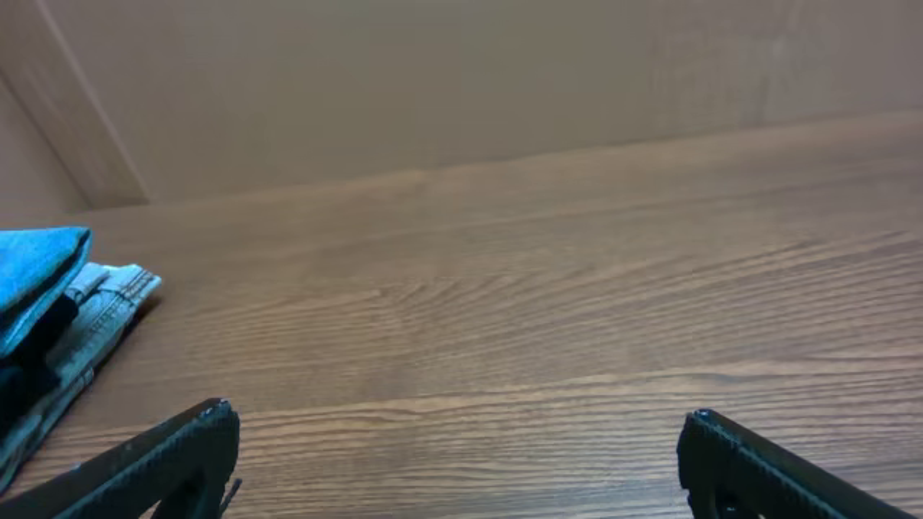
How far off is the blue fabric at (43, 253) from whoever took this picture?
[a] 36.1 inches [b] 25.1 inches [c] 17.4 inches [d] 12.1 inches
d
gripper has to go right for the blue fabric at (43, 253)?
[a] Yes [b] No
b
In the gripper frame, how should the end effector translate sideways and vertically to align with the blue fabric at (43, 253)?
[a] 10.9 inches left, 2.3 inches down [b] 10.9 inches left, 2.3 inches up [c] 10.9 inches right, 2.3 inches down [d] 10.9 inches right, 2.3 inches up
a
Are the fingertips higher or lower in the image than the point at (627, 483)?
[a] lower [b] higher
b
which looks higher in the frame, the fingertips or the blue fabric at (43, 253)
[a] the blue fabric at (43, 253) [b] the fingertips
a
